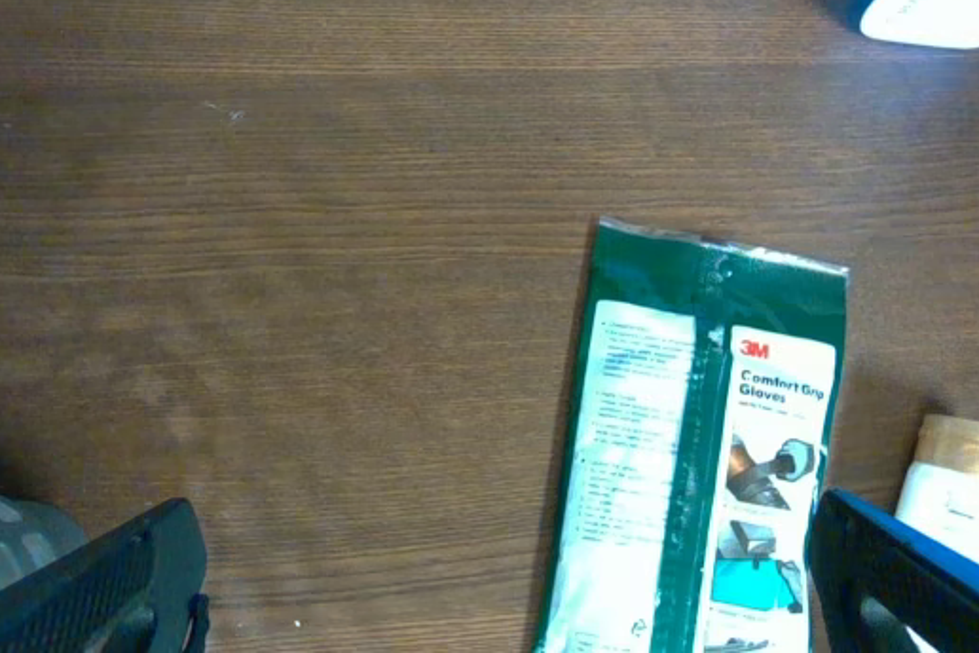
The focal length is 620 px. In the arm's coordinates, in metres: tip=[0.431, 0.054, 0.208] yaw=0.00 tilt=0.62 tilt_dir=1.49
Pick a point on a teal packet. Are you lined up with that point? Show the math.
Teal packet: pixel (712, 329)
Going straight down, the gripper lands at: (481, 449)
Offset right in the image ~ 0.117 m
Offset up in the image ~ 0.062 m
Image right, in the arm's axes = (cos(yaw), sin(yaw)) = (cos(0.00), sin(0.00)) = (1.000, 0.000)
Image up, in the arm's axes = (-sin(yaw), cos(yaw)) = (0.000, 1.000)
Move = offset right * image right + offset up * image up = 0.117 * (1.000, 0.000) + 0.062 * (0.000, 1.000) = (0.117, 0.062) m
Target = tip + move = (0.431, 0.054) + (0.117, 0.062) = (0.548, 0.116) m
Distance to move = sqrt(0.117**2 + 0.062**2) = 0.132 m
Lined up (within 0.02 m)? 0.132 >= 0.02, so no
